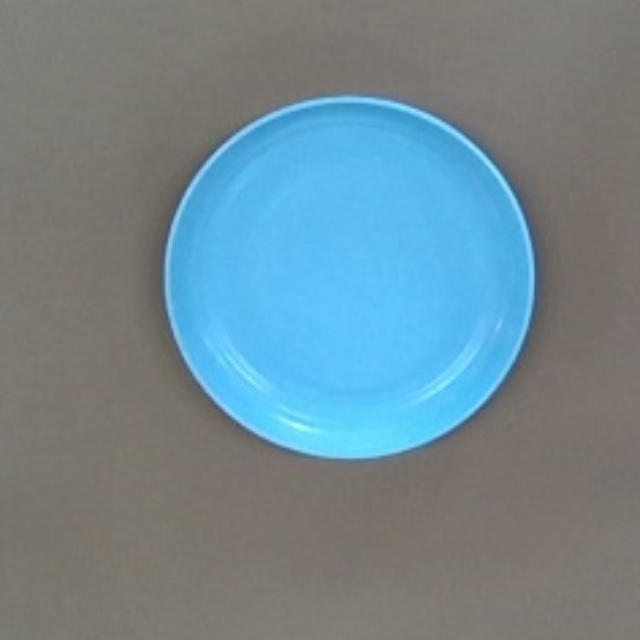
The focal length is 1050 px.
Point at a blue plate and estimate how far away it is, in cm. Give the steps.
Position in the image: (351, 280)
Opposite edges: (164, 279), (535, 279)
Apparent span = 535 − 164 = 371 px
True span ≈ 20.3 cm
Depth = focal length × true span ÷ apparent span = 1050 × 20.3 ÷ 371 = 57.5 cm
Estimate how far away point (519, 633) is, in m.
0.653
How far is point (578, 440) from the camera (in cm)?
62.0
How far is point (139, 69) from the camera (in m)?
0.557
